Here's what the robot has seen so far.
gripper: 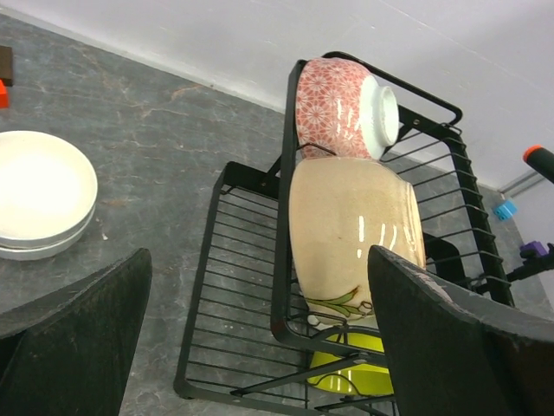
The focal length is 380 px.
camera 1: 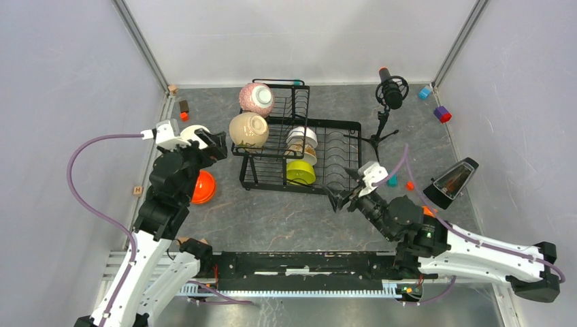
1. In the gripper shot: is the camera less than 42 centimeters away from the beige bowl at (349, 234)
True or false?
True.
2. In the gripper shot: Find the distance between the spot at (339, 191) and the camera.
Roughly 22.0 centimeters.
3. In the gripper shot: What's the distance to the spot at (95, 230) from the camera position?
Roughly 43.1 centimeters.
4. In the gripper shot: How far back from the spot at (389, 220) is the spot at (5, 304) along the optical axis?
Roughly 14.0 centimeters.
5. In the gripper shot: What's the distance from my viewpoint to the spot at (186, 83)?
Roughly 62.7 centimeters.
